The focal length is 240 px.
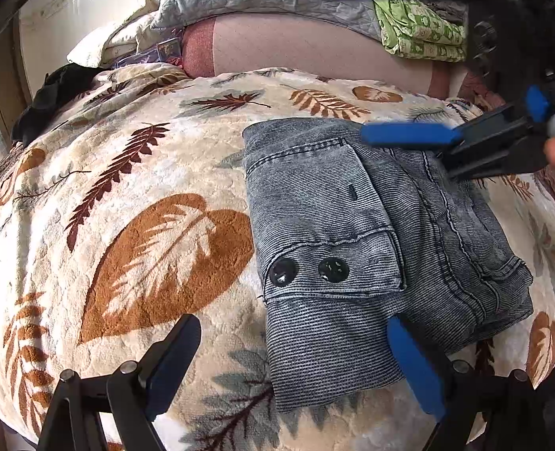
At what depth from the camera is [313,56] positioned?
20.23 inches

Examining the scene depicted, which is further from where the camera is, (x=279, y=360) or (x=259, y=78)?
(x=259, y=78)

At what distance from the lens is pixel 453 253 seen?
126 millimetres

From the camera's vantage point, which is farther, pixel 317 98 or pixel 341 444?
pixel 317 98

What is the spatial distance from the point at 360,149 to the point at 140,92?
0.483m

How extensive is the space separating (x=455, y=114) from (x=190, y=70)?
0.699 m

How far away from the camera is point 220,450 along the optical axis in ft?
0.284

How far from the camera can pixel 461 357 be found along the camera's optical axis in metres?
0.115

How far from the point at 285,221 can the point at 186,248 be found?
79mm

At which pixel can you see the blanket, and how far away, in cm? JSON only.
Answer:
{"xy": [133, 235], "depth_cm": 17.4}

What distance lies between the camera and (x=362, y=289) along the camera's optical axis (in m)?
0.112

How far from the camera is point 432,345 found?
0.071m

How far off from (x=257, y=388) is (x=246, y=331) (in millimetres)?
34

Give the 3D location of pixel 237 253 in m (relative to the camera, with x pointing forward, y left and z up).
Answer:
(0.167, 0.028, -0.019)

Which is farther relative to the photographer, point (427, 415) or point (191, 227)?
point (191, 227)

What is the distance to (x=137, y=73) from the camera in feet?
1.506

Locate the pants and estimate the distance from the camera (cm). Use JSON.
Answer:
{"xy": [371, 254], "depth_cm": 12.2}

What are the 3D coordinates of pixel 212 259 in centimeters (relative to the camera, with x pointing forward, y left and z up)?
(16.2, 4.5, -2.3)

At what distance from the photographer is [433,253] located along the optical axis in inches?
4.91
